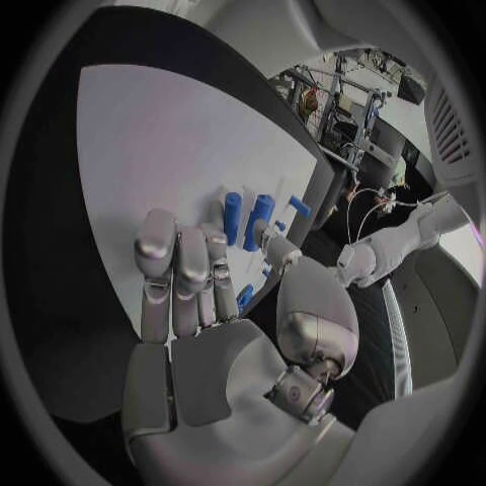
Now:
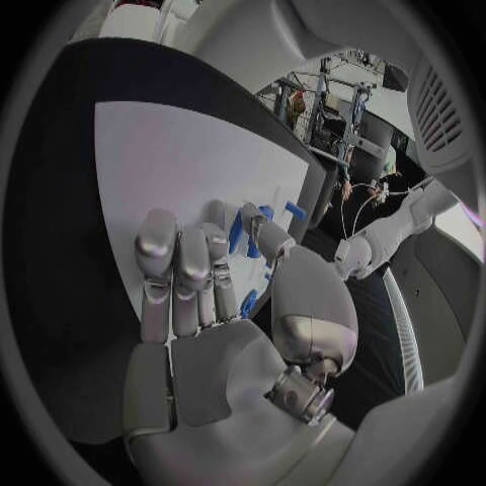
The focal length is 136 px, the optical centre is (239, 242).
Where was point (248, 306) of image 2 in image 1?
[243, 300]
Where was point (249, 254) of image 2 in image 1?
[246, 246]
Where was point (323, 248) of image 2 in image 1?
[325, 251]
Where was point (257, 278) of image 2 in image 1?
[254, 273]
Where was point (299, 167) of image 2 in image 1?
[307, 162]
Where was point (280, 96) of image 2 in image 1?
[293, 91]
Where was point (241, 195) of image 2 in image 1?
[240, 180]
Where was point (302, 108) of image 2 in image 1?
[314, 106]
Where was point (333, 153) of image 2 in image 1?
[343, 156]
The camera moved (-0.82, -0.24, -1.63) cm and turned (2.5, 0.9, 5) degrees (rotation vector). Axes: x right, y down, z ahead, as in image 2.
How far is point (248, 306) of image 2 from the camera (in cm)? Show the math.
Match in image 1: (243, 300)
Lens distortion: too large to triangulate
Depth by eye ≈ 34.9 cm
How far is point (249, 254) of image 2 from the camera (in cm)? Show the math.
Match in image 1: (246, 246)
Lens distortion: small
Without the rotation = (246, 246) rotated by (-2.5, -0.9, -5) degrees = (244, 251)
Shift in x = 244 - 249 = -5 px, too small to triangulate
Depth by eye ≈ 19.4 cm
